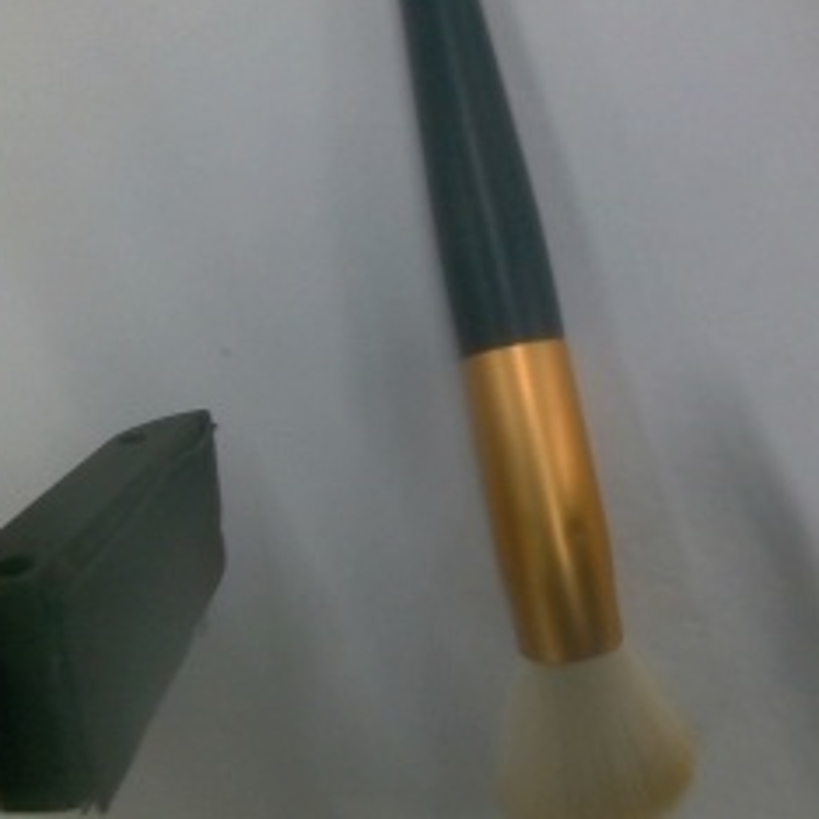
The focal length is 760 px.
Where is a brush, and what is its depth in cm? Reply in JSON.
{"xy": [600, 754], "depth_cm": 10.6}
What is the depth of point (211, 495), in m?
0.092
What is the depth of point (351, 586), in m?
0.132
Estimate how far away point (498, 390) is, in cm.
11.2
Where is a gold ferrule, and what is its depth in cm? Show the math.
Location: (547, 523)
Edge pixels: (513, 348), (576, 661)
Apparent size = √((576 - 513)² + (661 - 348)²) = 319 px
Actual size ≈ 4.6 cm
Distance = focal length × actual size / apparent size = 760 × 4.6 / 319 = 11.0 cm
